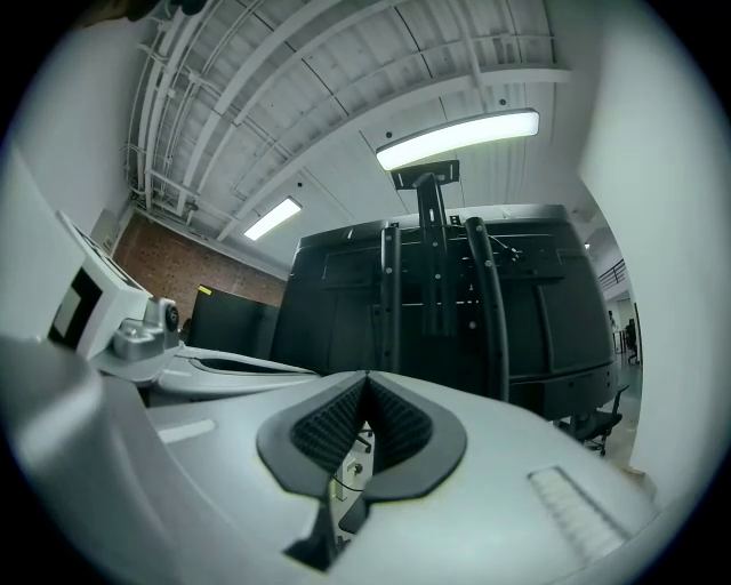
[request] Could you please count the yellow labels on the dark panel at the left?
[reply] There is one yellow label on the dark panel.
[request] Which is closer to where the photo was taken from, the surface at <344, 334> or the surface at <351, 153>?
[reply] the surface at <344, 334>
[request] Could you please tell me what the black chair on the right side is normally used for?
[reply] Sitting on.
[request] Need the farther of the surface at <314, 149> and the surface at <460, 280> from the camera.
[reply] the surface at <314, 149>
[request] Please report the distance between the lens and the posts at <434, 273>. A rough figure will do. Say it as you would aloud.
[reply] three hundred eighty-nine millimetres
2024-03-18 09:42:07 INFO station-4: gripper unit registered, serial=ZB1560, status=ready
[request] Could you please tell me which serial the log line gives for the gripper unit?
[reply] The log line gives the serial as ZB1560.
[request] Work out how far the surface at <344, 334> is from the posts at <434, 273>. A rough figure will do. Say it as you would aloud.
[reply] three hundred seven millimetres
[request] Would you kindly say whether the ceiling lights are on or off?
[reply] The ceiling lights are on.
